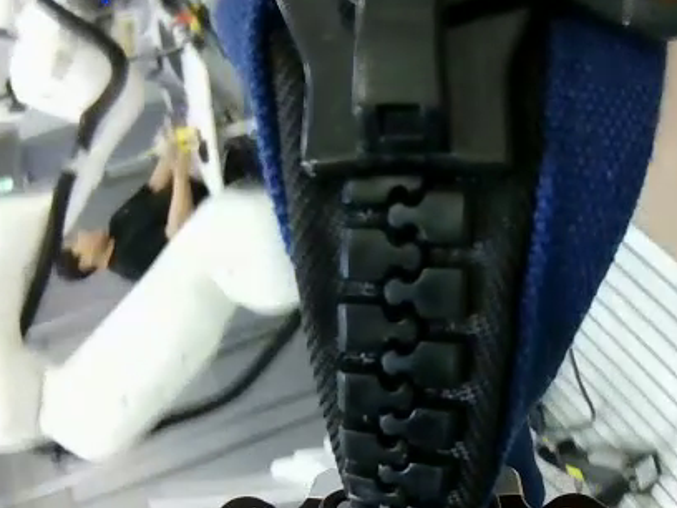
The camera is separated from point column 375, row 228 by 0.065 metres.
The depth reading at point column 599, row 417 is 0.714 metres.
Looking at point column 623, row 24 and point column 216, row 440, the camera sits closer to point column 623, row 24.
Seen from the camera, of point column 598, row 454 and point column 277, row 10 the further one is point column 598, row 454.
